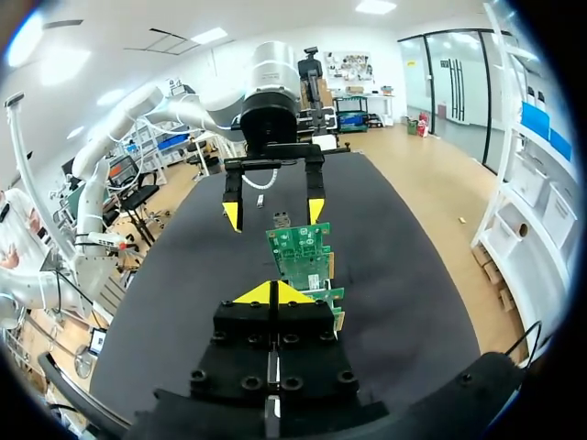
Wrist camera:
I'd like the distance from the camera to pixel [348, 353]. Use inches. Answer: It's roughly 8 in from the lens.
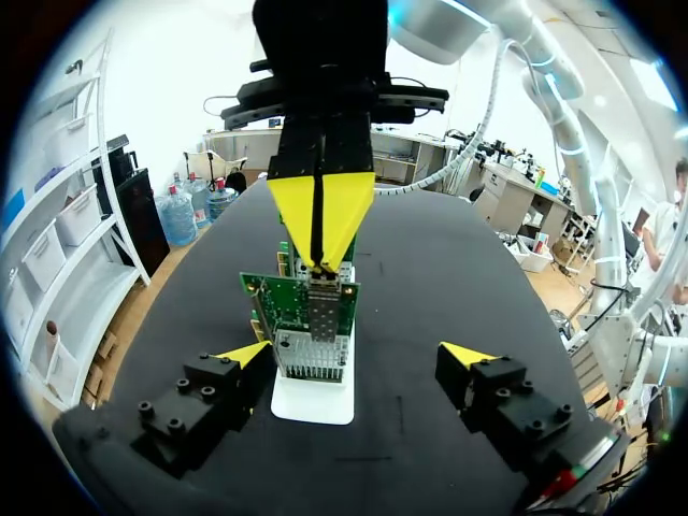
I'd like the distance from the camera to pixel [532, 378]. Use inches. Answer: It's roughly 8 in from the lens.
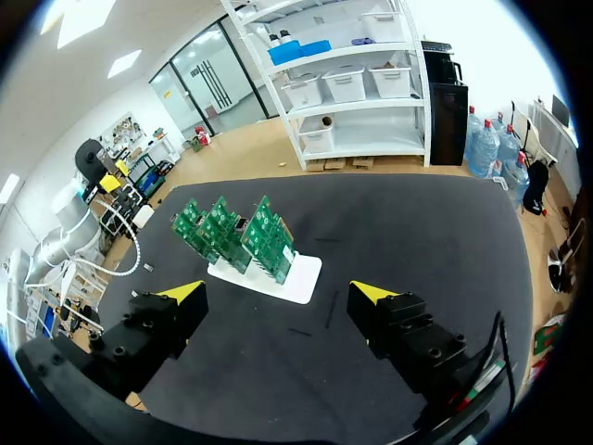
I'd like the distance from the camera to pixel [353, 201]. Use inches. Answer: It's roughly 14 in from the lens.
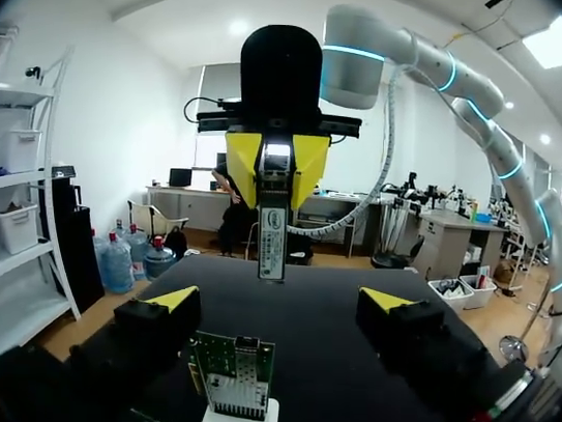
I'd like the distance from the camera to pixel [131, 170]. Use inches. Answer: It's roughly 80 in from the lens.
